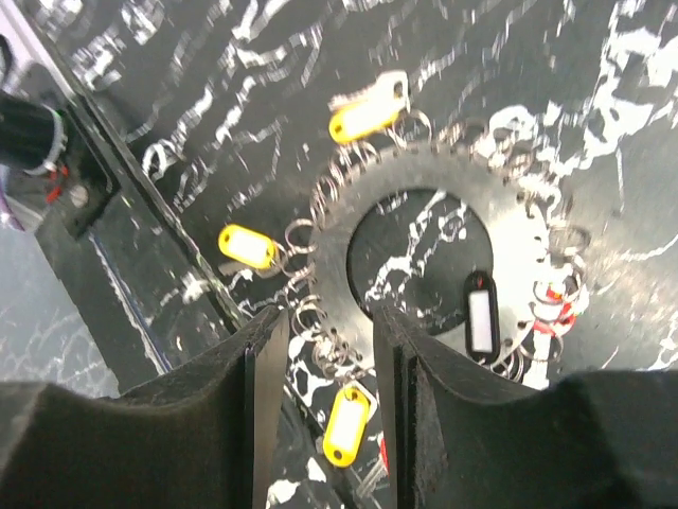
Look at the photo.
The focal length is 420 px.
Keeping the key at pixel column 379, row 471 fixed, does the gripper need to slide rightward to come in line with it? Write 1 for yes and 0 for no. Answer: 1
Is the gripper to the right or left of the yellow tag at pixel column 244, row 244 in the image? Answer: right
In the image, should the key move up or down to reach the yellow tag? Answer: up
